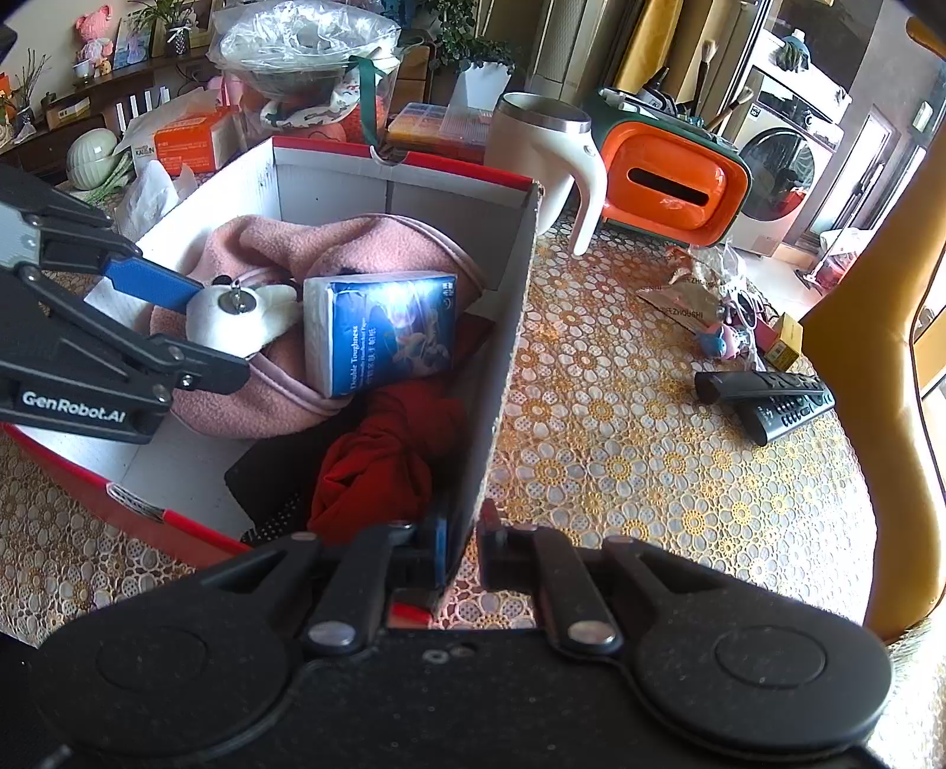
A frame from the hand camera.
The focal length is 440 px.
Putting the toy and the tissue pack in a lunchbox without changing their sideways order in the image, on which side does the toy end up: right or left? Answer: left
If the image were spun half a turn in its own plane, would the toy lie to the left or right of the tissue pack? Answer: right
